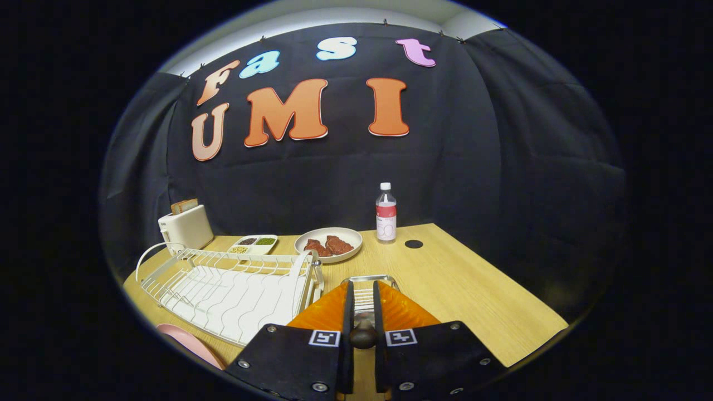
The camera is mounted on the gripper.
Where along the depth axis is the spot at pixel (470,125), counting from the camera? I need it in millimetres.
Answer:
574 millimetres.
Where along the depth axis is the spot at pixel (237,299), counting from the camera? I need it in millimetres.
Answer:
255 millimetres.
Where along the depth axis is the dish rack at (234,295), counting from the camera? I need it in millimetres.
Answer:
264 millimetres.
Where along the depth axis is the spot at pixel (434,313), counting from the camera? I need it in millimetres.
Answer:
227 millimetres.
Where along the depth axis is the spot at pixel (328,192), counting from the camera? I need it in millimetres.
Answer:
663 millimetres.
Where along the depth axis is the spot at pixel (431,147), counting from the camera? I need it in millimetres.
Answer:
637 millimetres.
